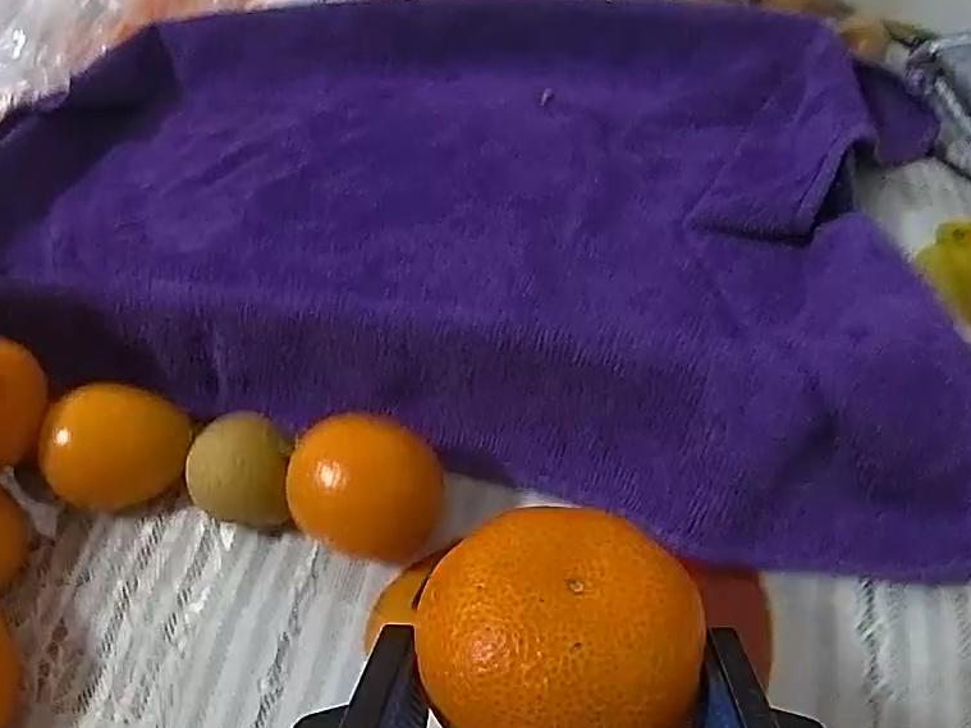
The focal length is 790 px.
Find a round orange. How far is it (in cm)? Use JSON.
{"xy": [560, 630], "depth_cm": 10.2}
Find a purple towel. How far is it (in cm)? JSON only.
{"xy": [540, 232], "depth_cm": 23.3}
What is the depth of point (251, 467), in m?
0.163
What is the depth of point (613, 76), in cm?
29.4
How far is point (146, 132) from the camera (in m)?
0.308
